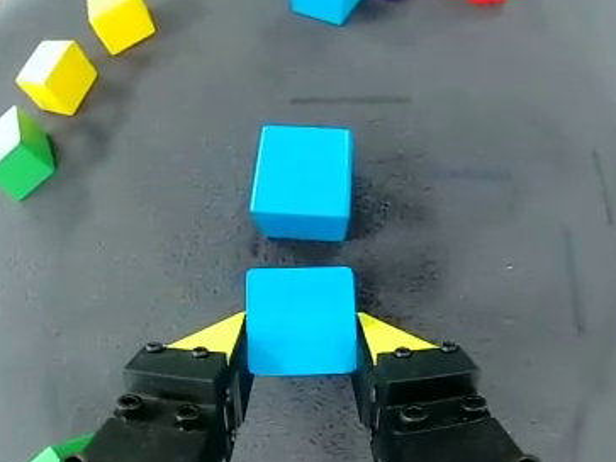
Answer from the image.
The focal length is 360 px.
Q: How much distance separates the camera from the blue cube near (301,309)?
A: Approximately 9.3cm.
Q: Judging by the image, how wide do you think the blue cube near (301,309) is?
A: Approximately 2.9cm.
Q: What distance separates the yellow cube near (121,21) from the camera?
A: Approximately 16.2cm.
